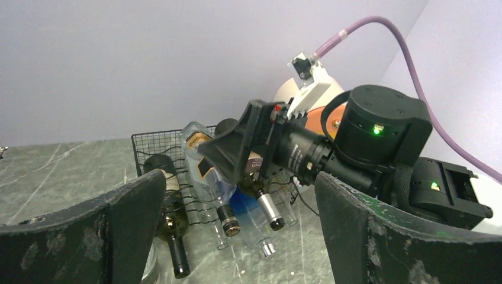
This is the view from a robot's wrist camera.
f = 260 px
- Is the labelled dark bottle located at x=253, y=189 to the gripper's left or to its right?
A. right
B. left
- A
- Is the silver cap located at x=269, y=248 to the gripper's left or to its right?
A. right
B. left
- A
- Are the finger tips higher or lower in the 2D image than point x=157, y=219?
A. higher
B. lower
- A
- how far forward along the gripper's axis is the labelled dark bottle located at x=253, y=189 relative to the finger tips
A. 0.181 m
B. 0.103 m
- A
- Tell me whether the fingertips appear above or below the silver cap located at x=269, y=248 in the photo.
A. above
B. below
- A
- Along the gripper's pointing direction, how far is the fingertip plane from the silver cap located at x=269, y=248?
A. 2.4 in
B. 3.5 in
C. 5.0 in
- B
